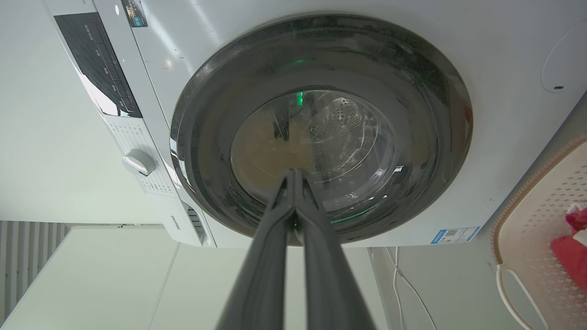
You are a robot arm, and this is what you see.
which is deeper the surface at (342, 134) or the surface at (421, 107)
surface at (342, 134)
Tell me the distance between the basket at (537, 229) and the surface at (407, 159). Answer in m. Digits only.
0.283
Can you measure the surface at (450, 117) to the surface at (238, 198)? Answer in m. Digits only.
0.403
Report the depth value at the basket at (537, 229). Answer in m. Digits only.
0.399
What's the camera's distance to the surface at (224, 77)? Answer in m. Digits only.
0.297
